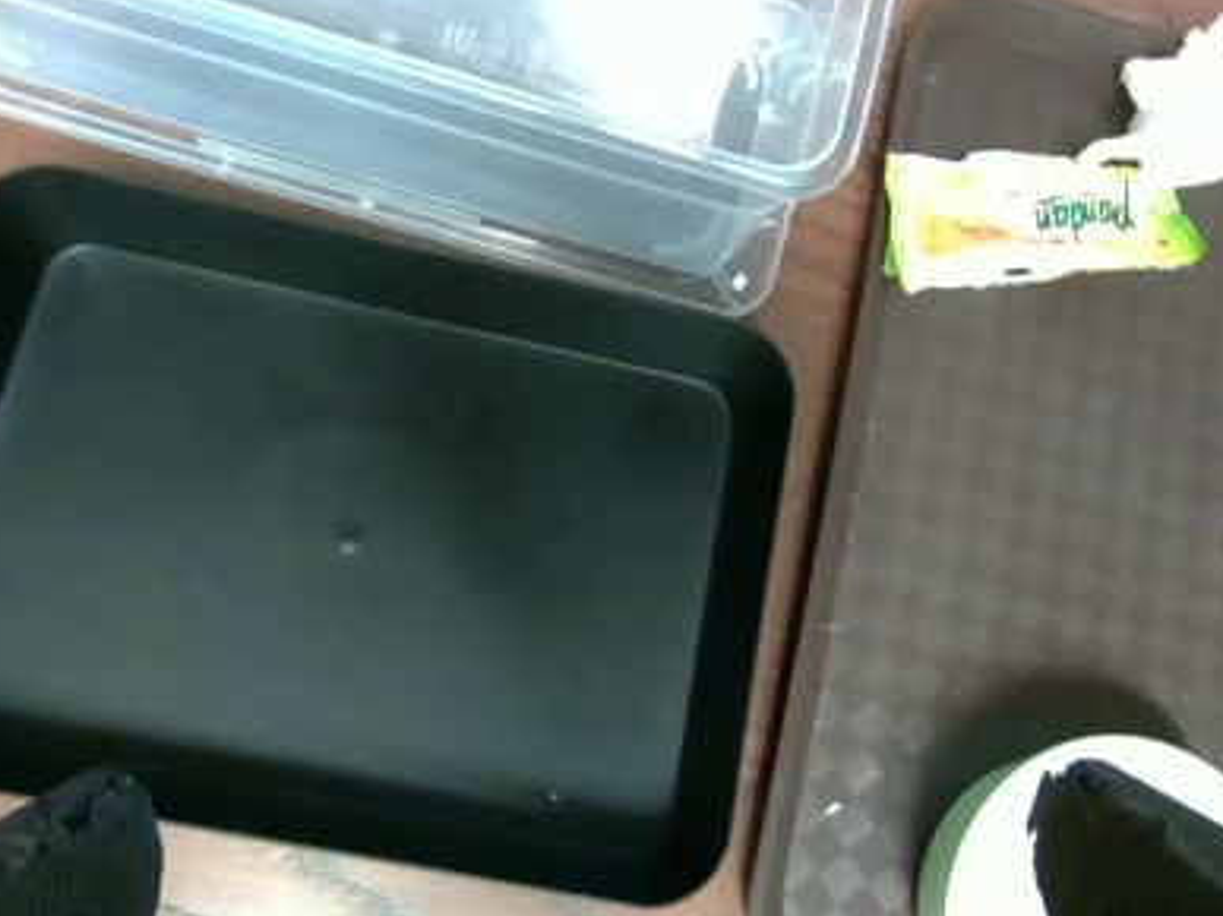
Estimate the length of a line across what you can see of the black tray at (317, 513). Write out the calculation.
True span ≈ 19.5 cm
Edge pixels: (248, 833), (354, 242)
Span in pixels = √((354 - 248)² + (833 - 242)²) = 600 px
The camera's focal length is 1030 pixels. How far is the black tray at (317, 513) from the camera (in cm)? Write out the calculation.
Distance = focal length × true span / span in pixels = 1030 × 19.5 / 600 = 33.5 cm
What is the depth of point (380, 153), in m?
0.336
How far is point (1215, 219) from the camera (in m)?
0.425
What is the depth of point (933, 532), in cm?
37.5
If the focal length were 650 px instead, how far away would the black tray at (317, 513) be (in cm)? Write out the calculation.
Distance = focal length × true span / span in pixels = 650 × 19.5 / 600 = 21.1 cm
